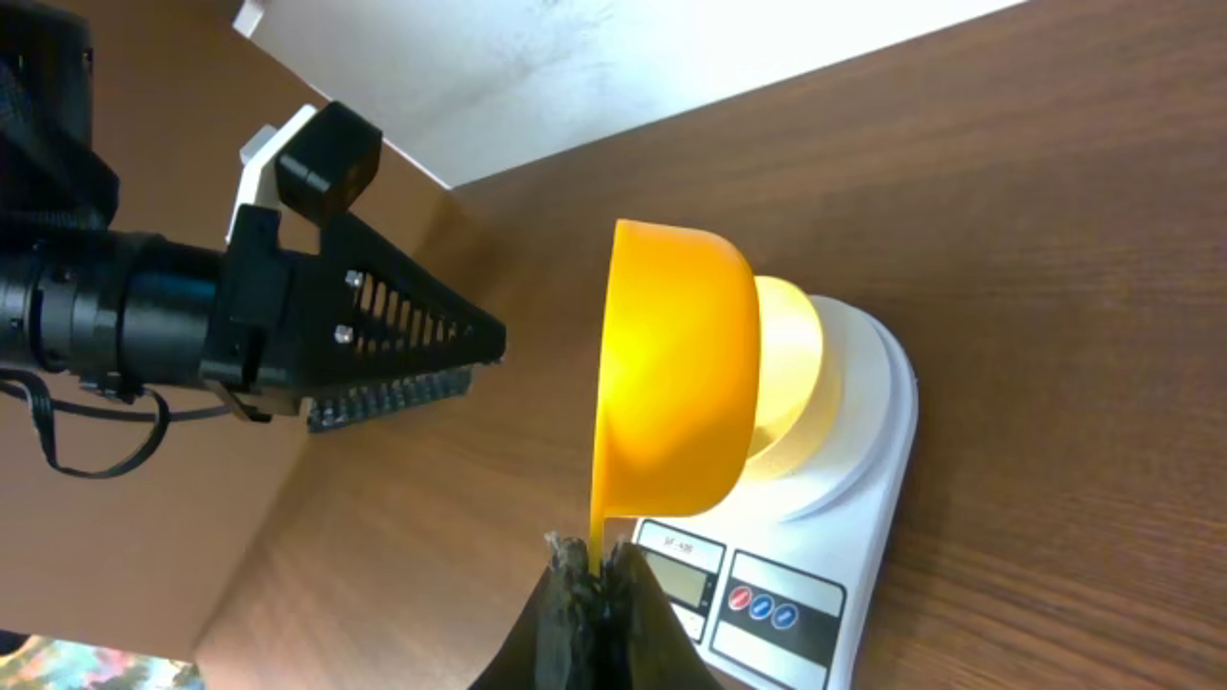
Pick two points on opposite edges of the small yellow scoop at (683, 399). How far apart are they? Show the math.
True size ≈ 2.6 cm
Opposite edges: (599, 394), (754, 405)
Size in pixels = √((754 − 599)² + (405 − 394)²) = 155 px
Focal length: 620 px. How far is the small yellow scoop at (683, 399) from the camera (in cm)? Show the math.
Distance = focal length × true size / size in pixels = 620 × 2.6 / 155 = 10.4 cm
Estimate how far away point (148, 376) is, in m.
0.224
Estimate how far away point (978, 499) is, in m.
0.300
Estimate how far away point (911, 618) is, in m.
0.294
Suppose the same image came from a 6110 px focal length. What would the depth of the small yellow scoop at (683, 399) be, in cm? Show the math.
Distance = focal length × true size / size in pixels = 6110 × 2.6 / 155 = 102.5 cm
